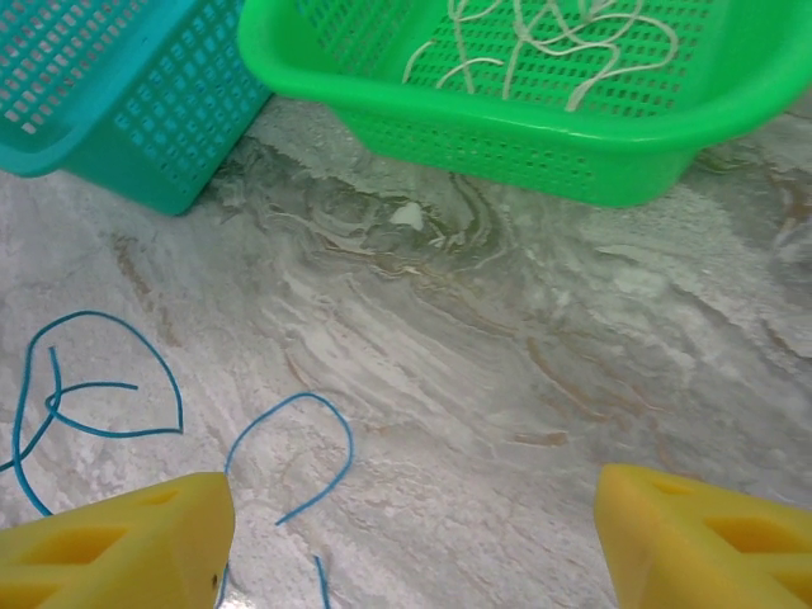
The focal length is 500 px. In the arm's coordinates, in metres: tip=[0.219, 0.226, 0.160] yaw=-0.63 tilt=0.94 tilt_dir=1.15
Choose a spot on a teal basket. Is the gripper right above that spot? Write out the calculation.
Teal basket: at (131, 95)
Going straight down, the gripper lands at: (505, 527)
Offset right in the picture ~ -0.160 m
Offset up in the picture ~ 0.206 m
Picture right, in the arm's axes = (cos(yaw), sin(yaw)) = (cos(-0.63), sin(-0.63)) = (0.808, -0.589)
Picture up, in the arm's axes = (-sin(yaw), cos(yaw)) = (0.589, 0.808)
Move = offset right * picture right + offset up * picture up = -0.160 * (0.808, -0.589) + 0.206 * (0.589, 0.808) = (-0.008, 0.261) m
Goal = tip + move = (0.219, 0.226) + (-0.008, 0.261) = (0.211, 0.487) m
Distance to move = sqrt((-0.008)**2 + 0.261**2) = 0.261 m
Lined up (within 0.02 m)? 0.261 >= 0.02, so no
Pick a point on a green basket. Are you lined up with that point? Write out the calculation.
Green basket: at (618, 151)
Going straight down, the gripper lands at: (505, 527)
Offset right in the picture ~ 0.062 m
Offset up in the picture ~ 0.113 m
Picture right, in the arm's axes = (cos(yaw), sin(yaw)) = (cos(-0.63), sin(-0.63)) = (0.808, -0.589)
Picture up, in the arm's axes = (-sin(yaw), cos(yaw)) = (0.589, 0.808)
Move = offset right * picture right + offset up * picture up = 0.062 * (0.808, -0.589) + 0.113 * (0.589, 0.808) = (0.117, 0.055) m
Goal = tip + move = (0.219, 0.226) + (0.117, 0.055) = (0.336, 0.281) m
Distance to move = sqrt(0.117**2 + 0.055**2) = 0.129 m
Lined up (within 0.02 m)? 0.129 >= 0.02, so no
